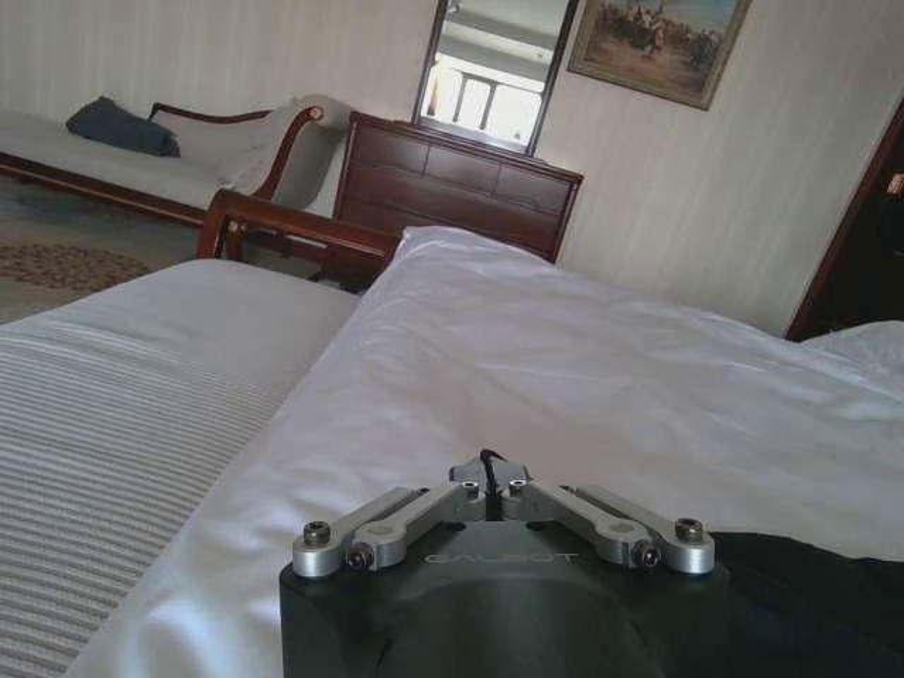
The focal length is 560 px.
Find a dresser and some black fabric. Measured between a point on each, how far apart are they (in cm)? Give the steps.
Dresser: pixel (410, 175), depth ≈ 273.2 cm
Black fabric: pixel (99, 120), depth ≈ 281.8 cm
Gap in the image plane ≈ 162.6 cm
Depth gap = 281.8 − 273.2 = 8.6 cm
Distance = √(gap in the image plane² + depth gap²) = √(162.6² + 8.6²) = 162.8 cm
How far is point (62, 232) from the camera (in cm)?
257.4
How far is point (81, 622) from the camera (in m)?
0.39
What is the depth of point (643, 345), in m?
0.80
